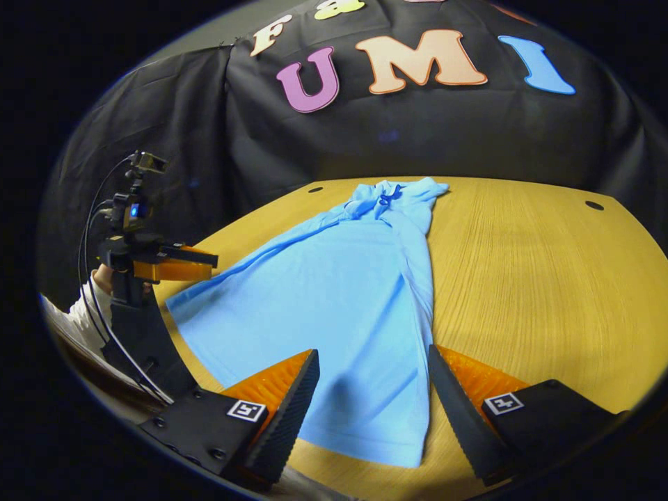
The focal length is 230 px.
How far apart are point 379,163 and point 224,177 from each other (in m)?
0.79

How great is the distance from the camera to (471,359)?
0.10 meters

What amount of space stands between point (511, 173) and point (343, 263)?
0.63 meters

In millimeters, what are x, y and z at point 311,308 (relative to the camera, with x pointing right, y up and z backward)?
(-28, -75, -248)

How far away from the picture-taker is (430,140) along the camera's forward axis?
1.870 ft

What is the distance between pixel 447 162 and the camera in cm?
59.1

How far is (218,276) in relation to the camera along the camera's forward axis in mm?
347

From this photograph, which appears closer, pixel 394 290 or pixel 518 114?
pixel 394 290

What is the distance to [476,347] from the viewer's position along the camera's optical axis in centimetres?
13.9

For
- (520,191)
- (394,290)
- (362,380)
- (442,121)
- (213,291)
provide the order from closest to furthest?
1. (362,380)
2. (394,290)
3. (213,291)
4. (520,191)
5. (442,121)

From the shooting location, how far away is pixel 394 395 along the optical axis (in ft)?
0.42

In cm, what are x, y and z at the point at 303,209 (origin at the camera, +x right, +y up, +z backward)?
(-8.5, 12.8, -59.7)

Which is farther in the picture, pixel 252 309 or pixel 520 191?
pixel 520 191

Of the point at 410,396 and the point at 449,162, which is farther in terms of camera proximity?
the point at 449,162

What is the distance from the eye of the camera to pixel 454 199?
0.43 meters

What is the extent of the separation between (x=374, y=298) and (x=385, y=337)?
0.06 m

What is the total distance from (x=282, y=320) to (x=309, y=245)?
177 mm

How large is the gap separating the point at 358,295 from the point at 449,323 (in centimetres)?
10.9

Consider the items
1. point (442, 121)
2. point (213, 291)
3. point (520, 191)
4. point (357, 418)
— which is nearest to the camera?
point (357, 418)

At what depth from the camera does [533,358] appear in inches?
4.07

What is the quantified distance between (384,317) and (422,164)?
0.64 metres

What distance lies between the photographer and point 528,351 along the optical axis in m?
0.11

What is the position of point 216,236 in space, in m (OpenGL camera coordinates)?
(-0.347, 0.046, -0.587)
